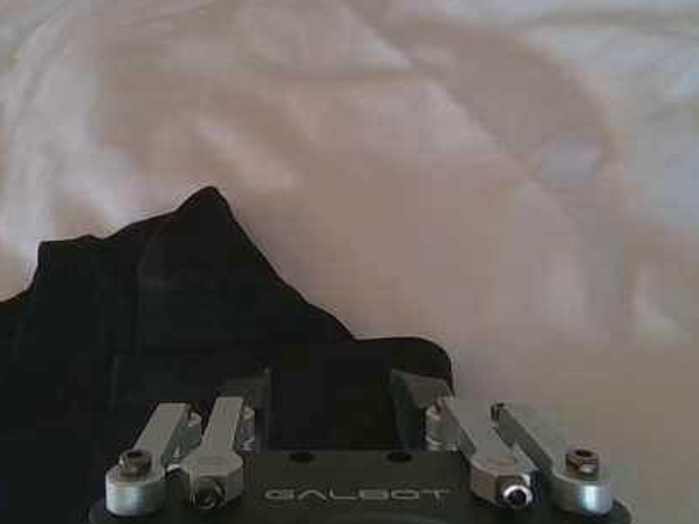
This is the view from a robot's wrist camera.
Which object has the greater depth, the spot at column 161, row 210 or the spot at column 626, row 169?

the spot at column 161, row 210

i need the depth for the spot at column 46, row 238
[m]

0.361 metres

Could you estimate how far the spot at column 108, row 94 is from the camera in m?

0.435 metres

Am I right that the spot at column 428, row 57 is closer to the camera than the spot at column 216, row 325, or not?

nope

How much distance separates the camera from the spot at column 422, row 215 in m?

0.295 metres

